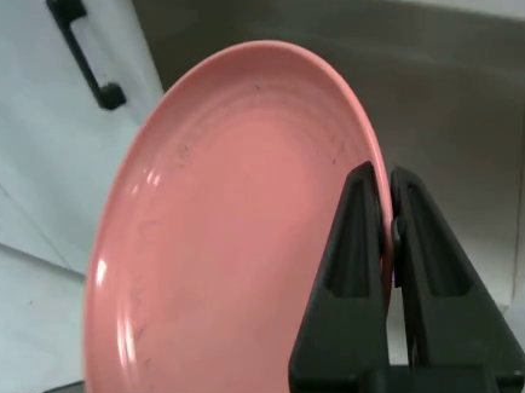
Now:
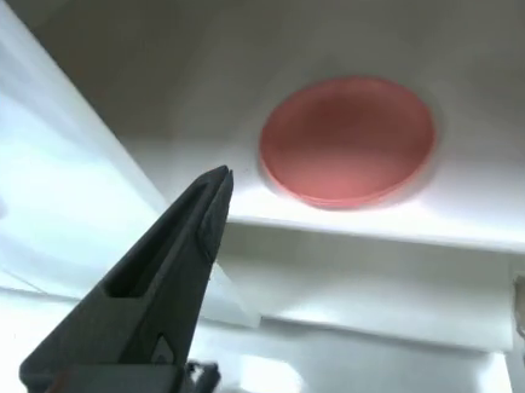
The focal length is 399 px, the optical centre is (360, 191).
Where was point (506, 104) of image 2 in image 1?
[471, 188]
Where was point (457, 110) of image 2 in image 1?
[435, 186]
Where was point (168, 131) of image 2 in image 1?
hidden
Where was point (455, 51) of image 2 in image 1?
[444, 141]
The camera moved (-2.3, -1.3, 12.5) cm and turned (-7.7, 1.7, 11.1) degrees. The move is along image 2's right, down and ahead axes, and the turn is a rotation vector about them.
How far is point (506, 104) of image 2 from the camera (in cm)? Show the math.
Same point in image 1: (471, 188)
Lens distortion: small
Without the rotation = (471, 188) rotated by (7.7, -1.7, -11.1) degrees = (452, 114)
Shift in x = 452 - 506 = -54 px
Pixels from centre = 452 - 360 = 92 px
Depth = (focal length * move right - pixels from centre * move ahead) / shift = (399 * (-2.3) - 92 * 12.5) / (-54) = (-917.7 - 1150) / (-54) = -2067.7 / (-54) = 38.3 cm
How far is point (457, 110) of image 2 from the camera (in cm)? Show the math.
Same point in image 1: (435, 186)
Lens distortion: small
Without the rotation = (435, 186) rotated by (7.7, -1.7, -11.1) degrees = (416, 119)
Shift in x = 416 - 457 = -41 px
Pixels from centre = 416 - 360 = 56 px
Depth = (focal length * move right - pixels from centre * move ahead) / shift = (399 * (-2.3) - 56 * 12.5) / (-41) = (-917.7 - 700) / (-41) = -1617.7 / (-41) = 39.5 cm
